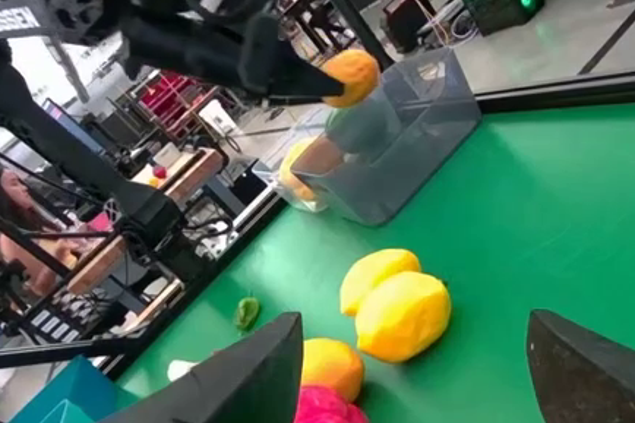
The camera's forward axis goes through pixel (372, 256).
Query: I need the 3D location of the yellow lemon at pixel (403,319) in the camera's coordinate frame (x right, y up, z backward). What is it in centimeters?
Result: 2.2, -4.3, -31.0
